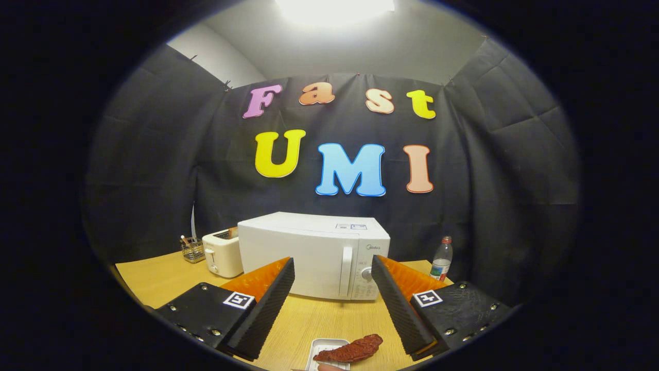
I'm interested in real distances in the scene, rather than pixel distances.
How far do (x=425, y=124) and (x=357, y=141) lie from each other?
453 mm

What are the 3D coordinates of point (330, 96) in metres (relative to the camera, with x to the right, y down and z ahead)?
(-0.022, -0.696, 0.903)

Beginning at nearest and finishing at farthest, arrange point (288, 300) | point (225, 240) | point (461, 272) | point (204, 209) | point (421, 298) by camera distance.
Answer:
point (421, 298)
point (288, 300)
point (225, 240)
point (461, 272)
point (204, 209)

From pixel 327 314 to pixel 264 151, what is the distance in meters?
0.92

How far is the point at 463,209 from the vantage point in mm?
700

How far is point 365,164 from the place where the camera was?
0.81 meters

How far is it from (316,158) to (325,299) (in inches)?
28.24

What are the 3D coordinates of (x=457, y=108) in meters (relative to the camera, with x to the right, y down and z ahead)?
(0.814, -0.633, 0.747)

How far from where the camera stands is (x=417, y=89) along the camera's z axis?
0.87 meters

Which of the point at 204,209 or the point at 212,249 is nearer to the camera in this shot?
the point at 212,249

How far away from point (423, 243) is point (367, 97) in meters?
1.02

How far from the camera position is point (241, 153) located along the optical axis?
88.8 cm

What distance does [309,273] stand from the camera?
365 mm

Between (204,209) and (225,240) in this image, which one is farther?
(204,209)

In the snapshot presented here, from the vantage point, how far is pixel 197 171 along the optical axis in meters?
0.86

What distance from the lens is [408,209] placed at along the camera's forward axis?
0.77m

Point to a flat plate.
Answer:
[320, 347]

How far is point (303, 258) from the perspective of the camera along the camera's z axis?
1.192 feet
